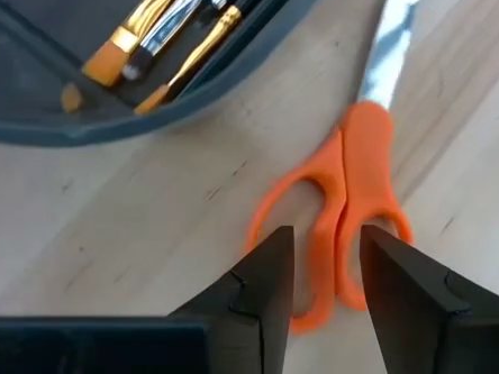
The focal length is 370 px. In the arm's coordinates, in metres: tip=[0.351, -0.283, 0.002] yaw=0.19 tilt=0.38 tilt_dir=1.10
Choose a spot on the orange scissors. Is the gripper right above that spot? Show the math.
Orange scissors: at (350, 170)
Spot straight below the gripper: (324, 234)
Error right in the image ≈ 0.009 m
Error up in the image ≈ 0.021 m
Image right, in the arm's axes = (cos(yaw), sin(yaw)) = (cos(0.19), sin(0.19)) = (0.982, 0.189)
Image up, in the arm's axes = (-sin(yaw), cos(yaw)) = (-0.189, 0.982)
Move = error right · image right + error up · image up = 0.009 · (0.982, 0.189) + 0.021 · (-0.189, 0.982) = (0.005, 0.022) m
Goal = tip + move = (0.351, -0.283) + (0.005, 0.022) = (0.356, -0.261) m
Distance to move = √(0.005² + 0.022²) = 0.023 m
Lined up (within 0.02 m)? 0.023 ≥ 0.02, so no
